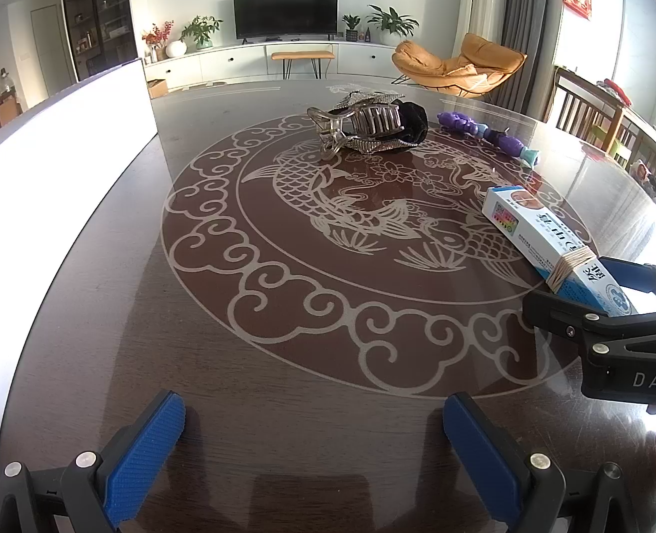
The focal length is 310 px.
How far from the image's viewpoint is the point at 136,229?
0.182 meters

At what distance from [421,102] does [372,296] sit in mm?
392

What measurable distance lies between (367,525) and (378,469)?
22mm

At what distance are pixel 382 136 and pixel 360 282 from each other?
5.63 inches

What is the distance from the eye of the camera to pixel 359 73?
227.9cm

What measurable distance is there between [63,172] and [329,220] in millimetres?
197

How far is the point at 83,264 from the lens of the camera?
16.0cm

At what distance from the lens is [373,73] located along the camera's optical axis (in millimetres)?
2276

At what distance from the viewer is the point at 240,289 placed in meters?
0.149

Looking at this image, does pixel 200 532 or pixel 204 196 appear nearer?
pixel 200 532

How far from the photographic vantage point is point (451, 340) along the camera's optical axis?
133 mm

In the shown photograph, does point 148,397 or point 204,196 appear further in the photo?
point 204,196

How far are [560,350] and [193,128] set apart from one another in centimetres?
39.1

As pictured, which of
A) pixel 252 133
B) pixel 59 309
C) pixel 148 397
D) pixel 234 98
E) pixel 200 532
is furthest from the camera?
pixel 234 98

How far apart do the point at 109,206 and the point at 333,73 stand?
2.643 meters

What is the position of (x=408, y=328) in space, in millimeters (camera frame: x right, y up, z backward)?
(37, -28, -137)

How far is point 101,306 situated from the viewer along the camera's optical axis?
13.8 cm

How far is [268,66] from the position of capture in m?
2.211

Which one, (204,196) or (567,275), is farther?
(204,196)

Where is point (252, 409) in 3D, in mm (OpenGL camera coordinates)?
(-29, -55, -108)

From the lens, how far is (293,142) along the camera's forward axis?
0.269 meters

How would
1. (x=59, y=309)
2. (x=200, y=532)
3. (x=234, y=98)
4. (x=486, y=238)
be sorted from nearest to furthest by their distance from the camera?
(x=200, y=532) → (x=59, y=309) → (x=486, y=238) → (x=234, y=98)

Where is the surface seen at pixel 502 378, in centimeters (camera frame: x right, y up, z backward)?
(8.2, -4.9, -12.0)
